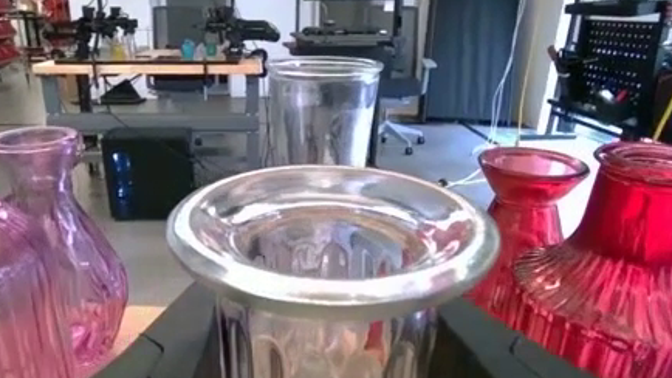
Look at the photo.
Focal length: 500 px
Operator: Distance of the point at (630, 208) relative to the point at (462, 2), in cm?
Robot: ~451.1 cm
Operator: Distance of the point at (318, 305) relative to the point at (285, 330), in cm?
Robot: ~1.0 cm
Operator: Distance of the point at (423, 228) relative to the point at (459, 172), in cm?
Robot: ~337.1 cm
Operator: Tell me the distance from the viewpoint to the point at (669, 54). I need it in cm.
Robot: ~182.7 cm
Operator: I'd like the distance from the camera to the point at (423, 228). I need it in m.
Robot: ~0.091 m
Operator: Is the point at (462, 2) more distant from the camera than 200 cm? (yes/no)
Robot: Yes
